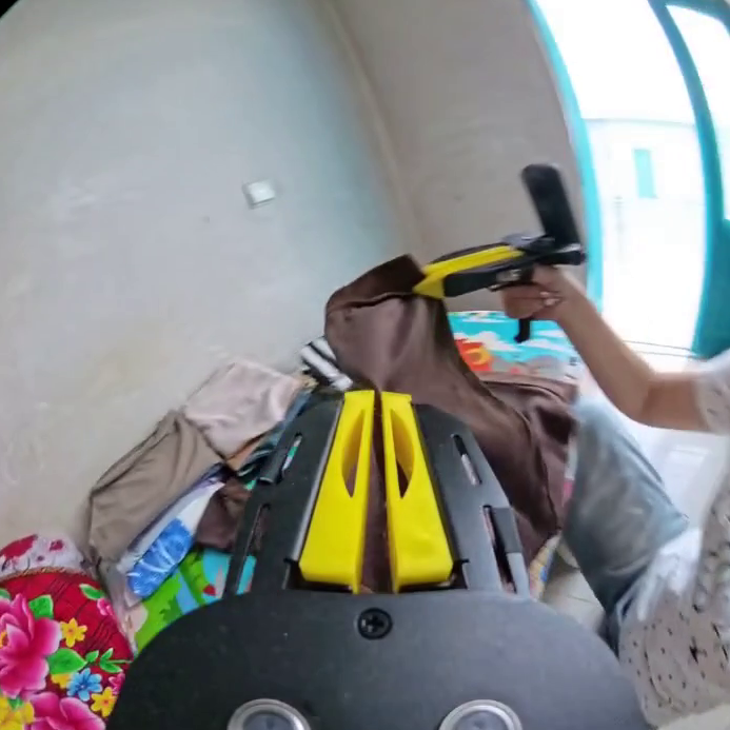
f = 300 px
Q1. in the picture how much farther away the point at (469, 184) is than the point at (280, 517)
(Unit: cm)
A1. 185.0cm

Q2. Tell me if the point at (142, 553) is nearer to the camera than 50cm. Answer yes or no.
A2. No

Q3. Need depth of the point at (296, 197) from the camera. (Unit: cm)
A3. 148.1cm

Q4. Tell me: the point at (571, 594) or the point at (293, 341), which is nearer the camera?
A4. The point at (571, 594)

